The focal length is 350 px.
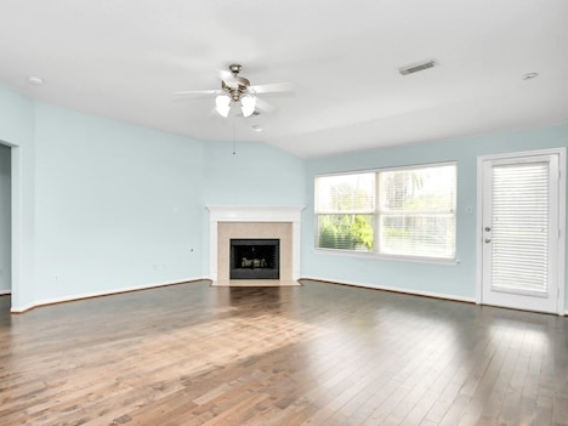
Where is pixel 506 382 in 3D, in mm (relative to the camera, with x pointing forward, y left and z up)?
(2692, -1602, -1241)

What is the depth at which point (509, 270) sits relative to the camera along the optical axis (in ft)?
16.5

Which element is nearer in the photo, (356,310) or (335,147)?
(356,310)

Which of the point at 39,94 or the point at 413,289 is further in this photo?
the point at 413,289

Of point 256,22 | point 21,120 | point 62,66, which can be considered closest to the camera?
point 256,22

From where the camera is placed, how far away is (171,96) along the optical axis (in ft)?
13.7

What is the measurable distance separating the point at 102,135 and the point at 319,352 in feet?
14.2

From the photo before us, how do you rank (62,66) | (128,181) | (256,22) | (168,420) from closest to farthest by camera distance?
(168,420) → (256,22) → (62,66) → (128,181)

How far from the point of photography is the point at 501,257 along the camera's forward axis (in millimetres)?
5070

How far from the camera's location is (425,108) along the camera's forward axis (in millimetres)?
4617

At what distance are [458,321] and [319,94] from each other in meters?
3.11

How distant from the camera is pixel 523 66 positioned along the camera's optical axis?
348cm

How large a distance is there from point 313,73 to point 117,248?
3840 mm

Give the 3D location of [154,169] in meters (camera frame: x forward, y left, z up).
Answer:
(5.77, 2.21, 0.74)

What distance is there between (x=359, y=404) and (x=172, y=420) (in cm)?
117

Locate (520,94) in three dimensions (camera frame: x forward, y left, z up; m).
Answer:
(4.10, -2.53, 1.28)

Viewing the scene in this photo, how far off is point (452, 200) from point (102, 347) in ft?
16.5

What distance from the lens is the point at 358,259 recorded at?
249 inches

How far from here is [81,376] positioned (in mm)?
2430

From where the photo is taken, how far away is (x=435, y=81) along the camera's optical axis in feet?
12.6

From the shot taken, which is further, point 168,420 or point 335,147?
point 335,147

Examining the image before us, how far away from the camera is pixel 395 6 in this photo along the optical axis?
2525 millimetres

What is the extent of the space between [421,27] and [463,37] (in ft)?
1.32
